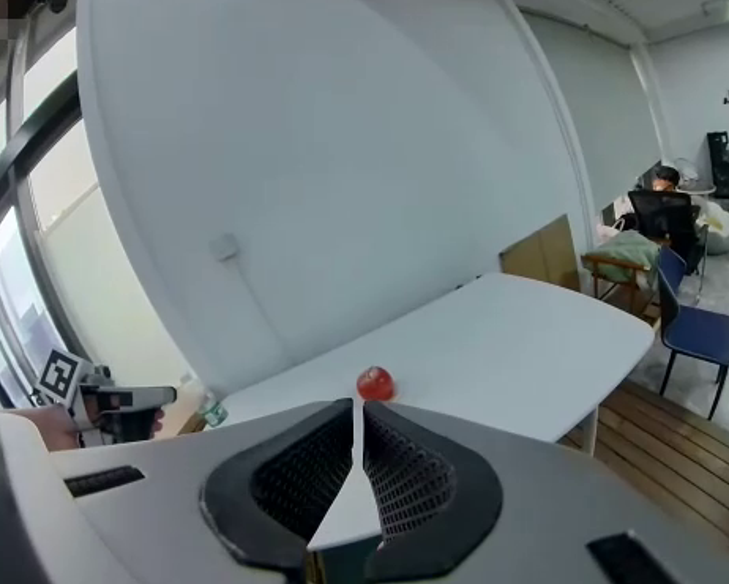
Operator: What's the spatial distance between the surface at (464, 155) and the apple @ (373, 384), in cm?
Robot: Roughly 98.0 centimeters in a straight line.
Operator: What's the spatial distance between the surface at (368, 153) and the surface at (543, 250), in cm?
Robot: Roughly 102.3 centimeters in a straight line.
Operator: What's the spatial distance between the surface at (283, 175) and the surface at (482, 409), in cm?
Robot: Roughly 87.7 centimeters in a straight line.
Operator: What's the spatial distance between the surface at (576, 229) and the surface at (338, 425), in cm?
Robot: Roughly 174.8 centimeters in a straight line.
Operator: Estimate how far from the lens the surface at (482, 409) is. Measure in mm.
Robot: 384 millimeters from the camera.
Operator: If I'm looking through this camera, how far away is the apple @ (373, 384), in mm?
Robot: About 482 millimeters from the camera.
